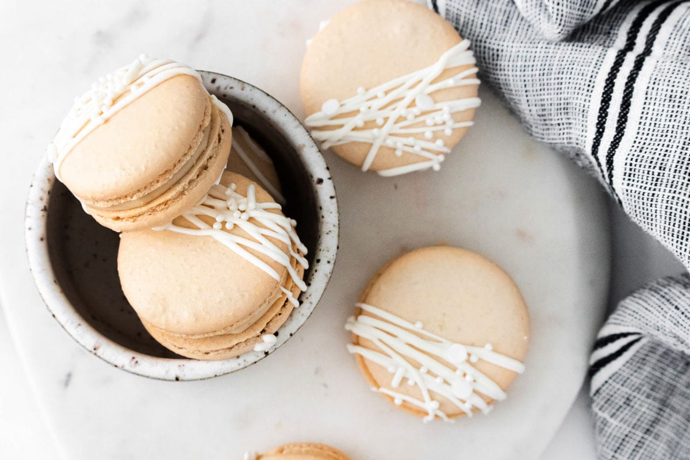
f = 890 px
Identify whichever of the macaron shell at (449, 311) and the bowl rim at (190, 365) lies farther from the camera. macaron shell
Identify whichever of the macaron at (217, 272) and the spot at (326, 91) lies farther from the camera. spot at (326, 91)
Depth reading at the spot at (304, 391) (mm)? Digits only. 261
The spot at (544, 294) is less than 200 mm from camera, true? Write 1 for yes and 0 for no. 0
Is the camera more than 100 mm away from the spot at (655, 103)? Write 1 for yes and 0 for no. 1
